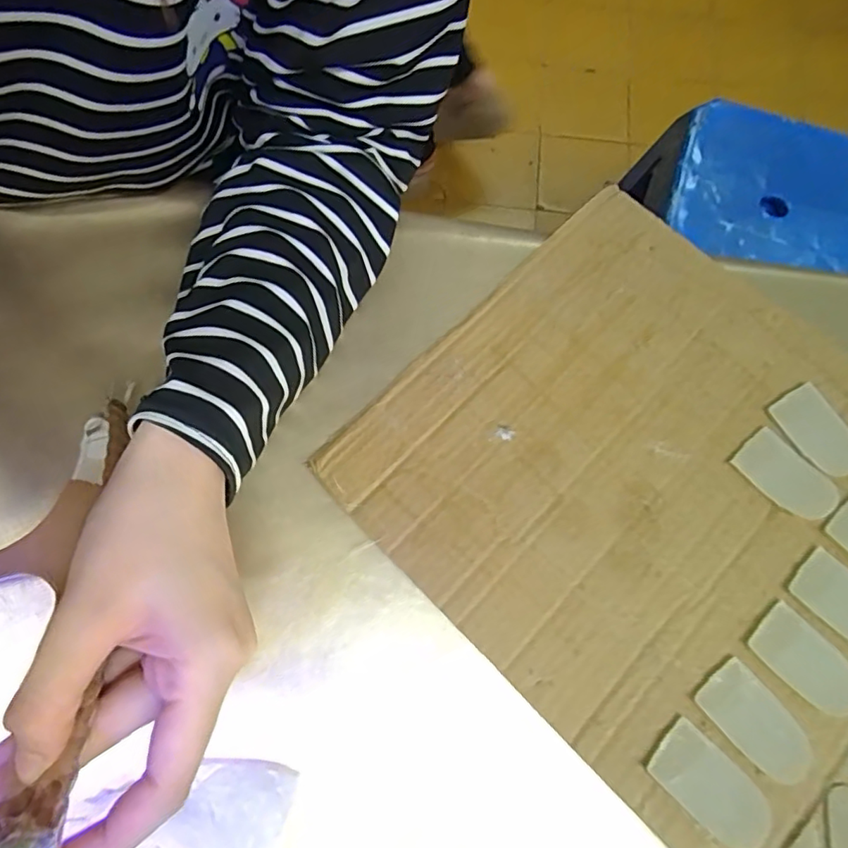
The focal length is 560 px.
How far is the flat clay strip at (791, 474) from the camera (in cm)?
30.0
